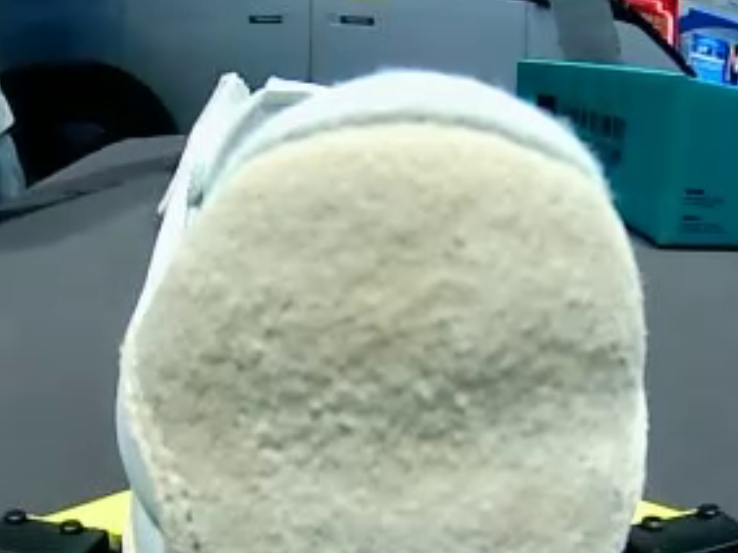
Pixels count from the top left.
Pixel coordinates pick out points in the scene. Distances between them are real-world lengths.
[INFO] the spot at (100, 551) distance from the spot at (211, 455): 4.7 centimeters.
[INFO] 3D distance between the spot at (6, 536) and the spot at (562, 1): 100.9 centimeters.
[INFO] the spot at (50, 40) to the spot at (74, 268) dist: 253.5 centimeters.
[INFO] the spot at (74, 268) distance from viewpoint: 33.3 centimeters.
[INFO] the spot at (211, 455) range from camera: 4.7 centimeters.
